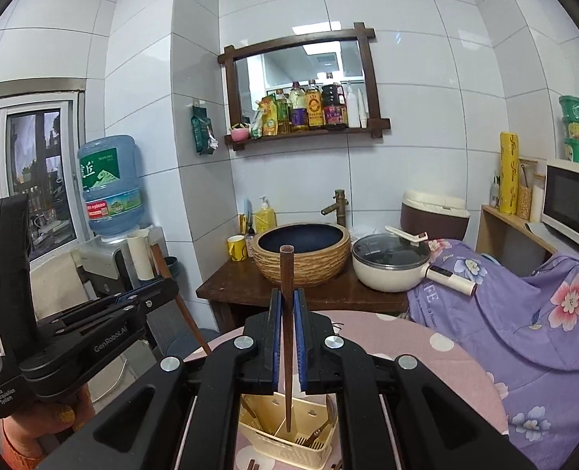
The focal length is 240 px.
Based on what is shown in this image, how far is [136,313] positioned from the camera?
4.18 inches

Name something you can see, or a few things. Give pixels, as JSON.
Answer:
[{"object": "purple floral cloth", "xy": [520, 317]}]

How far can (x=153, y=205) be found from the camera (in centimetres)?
90.2

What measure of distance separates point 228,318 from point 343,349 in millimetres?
956

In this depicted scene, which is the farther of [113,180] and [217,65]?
[217,65]

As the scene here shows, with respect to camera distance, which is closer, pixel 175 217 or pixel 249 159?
pixel 175 217

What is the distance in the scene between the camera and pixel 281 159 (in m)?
1.116

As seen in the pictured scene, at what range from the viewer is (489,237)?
0.920 meters

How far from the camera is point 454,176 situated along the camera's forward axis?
91.8 cm

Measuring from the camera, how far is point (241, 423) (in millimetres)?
239

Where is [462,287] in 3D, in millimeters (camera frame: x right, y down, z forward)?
(511, 155, 561)

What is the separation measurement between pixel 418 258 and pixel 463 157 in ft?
2.070

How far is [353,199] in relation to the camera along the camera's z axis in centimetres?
109.2

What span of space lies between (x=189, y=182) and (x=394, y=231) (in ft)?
2.588

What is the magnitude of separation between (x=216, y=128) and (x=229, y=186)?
308 mm

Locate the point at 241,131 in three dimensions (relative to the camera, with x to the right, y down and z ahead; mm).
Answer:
(-222, -478, 1014)

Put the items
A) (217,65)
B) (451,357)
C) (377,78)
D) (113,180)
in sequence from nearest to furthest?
(451,357)
(113,180)
(377,78)
(217,65)

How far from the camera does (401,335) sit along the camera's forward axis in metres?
0.546
